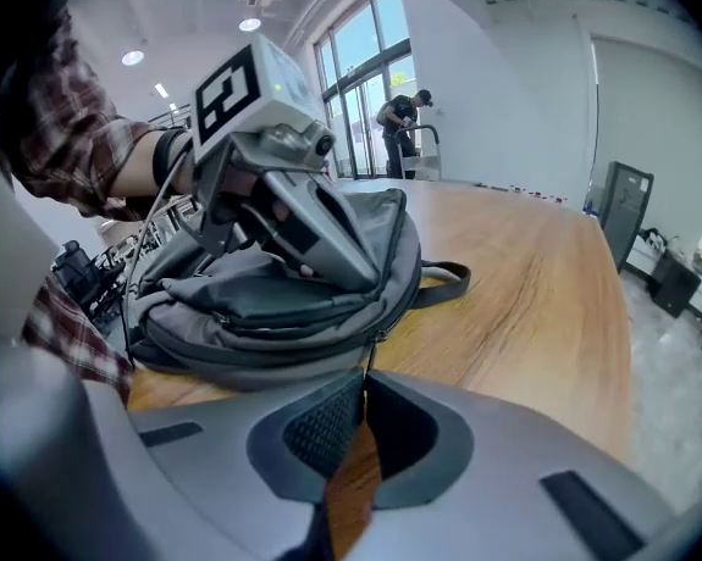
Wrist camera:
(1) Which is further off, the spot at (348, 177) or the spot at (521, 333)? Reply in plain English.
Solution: Looking at the spot at (348, 177) and the spot at (521, 333), the one further back is the spot at (348, 177).
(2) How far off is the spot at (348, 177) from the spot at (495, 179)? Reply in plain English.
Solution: Measured point to point, the spot at (495, 179) and the spot at (348, 177) are 4.20m apart.
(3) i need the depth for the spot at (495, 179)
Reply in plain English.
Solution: Judging by eye, the spot at (495, 179) is 1.89m from the camera.
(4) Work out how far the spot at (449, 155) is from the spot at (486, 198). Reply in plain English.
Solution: Measured point to point, the spot at (449, 155) and the spot at (486, 198) are 2.72m apart.
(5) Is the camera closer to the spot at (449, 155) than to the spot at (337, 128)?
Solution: yes
